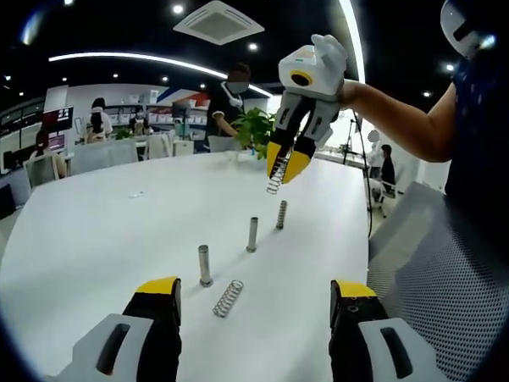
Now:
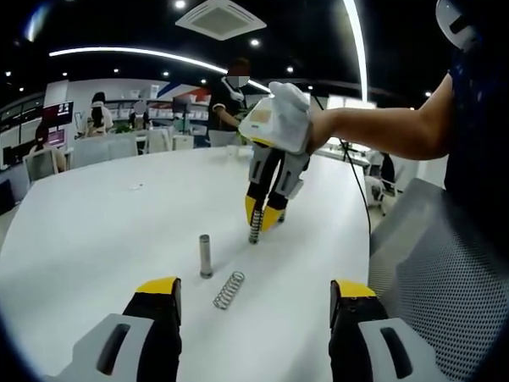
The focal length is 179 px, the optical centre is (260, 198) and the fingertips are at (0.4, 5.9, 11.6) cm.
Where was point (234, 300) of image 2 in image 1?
[233, 308]
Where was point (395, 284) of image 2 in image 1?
[394, 288]
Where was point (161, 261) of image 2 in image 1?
[161, 270]
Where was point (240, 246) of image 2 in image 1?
[238, 254]
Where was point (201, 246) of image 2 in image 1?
[201, 256]
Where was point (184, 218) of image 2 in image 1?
[183, 227]
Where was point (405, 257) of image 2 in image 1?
[404, 261]
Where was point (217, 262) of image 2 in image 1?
[216, 272]
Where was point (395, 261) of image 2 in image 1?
[394, 265]
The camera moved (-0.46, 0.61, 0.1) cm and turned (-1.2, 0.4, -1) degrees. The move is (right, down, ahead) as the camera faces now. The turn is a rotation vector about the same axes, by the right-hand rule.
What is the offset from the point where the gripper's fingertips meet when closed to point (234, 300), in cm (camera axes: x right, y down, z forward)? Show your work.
Same point in image 1: (233, 308)
Lens distortion: too large to triangulate
Depth by eye ≈ 17.3 cm
Right of the camera ≈ -2.8 cm
Down from the camera ≈ 11.2 cm
Offset = (right, down, depth) − fingertips = (-2.8, 11.2, 17.3) − (0.4, 5.9, 11.6) = (-3.2, 5.3, 5.7) cm
Between the fingers? no
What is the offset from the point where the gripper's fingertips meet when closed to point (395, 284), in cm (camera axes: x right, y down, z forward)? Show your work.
Same point in image 1: (394, 288)
Lens distortion: too large to triangulate
Depth by eye ≈ 17.9 cm
Right of the camera ≈ 19.2 cm
Down from the camera ≈ 12.2 cm
Offset = (right, down, depth) − fingertips = (19.2, 12.2, 17.9) − (0.4, 5.9, 11.6) = (18.8, 6.3, 6.3) cm
Between the fingers? no
